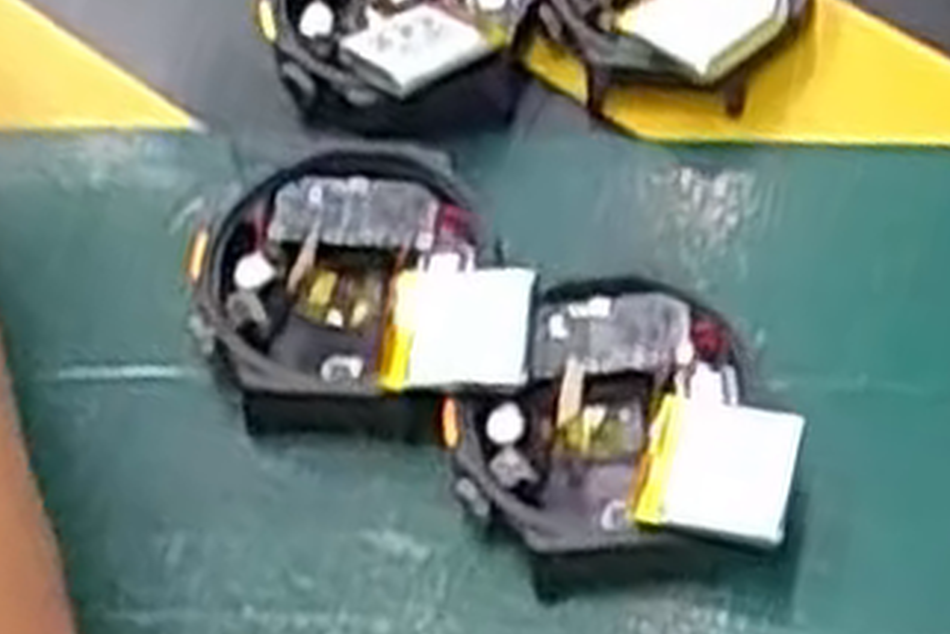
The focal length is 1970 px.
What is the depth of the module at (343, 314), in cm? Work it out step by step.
Edge pixels: (185, 279), (514, 279)
True size: about 5.4 cm
Apparent size = 514 - 185 = 329 px
Depth = focal length * true size / apparent size = 1970 * 5.4 / 329 = 32.3 cm
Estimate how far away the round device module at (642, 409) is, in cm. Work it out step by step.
Edge pixels: (438, 420), (804, 420)
True size: about 5.7 cm
Apparent size = 804 - 438 = 366 px
Depth = focal length * true size / apparent size = 1970 * 5.7 / 366 = 30.7 cm
